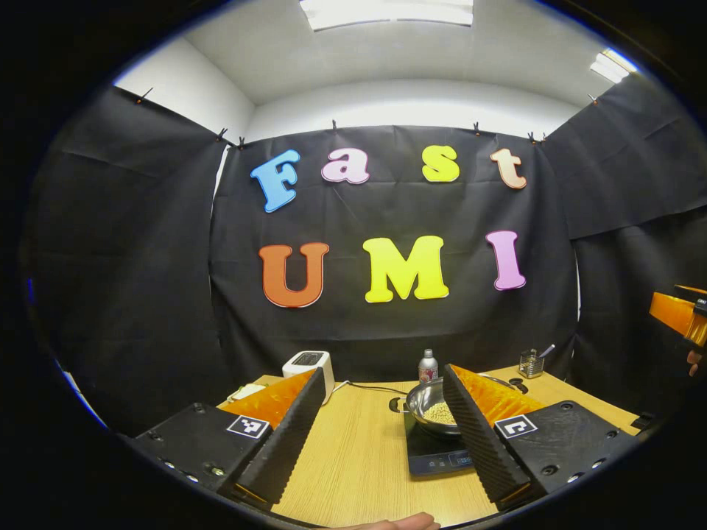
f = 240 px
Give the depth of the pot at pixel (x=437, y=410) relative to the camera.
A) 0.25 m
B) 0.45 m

B

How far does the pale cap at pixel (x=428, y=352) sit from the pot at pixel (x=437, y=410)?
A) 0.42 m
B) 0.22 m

B

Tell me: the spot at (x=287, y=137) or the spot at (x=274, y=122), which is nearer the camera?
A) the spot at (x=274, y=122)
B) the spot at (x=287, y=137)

B

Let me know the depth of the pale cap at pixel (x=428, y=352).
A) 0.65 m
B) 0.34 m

A

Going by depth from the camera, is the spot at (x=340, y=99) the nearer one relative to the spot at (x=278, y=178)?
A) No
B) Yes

A

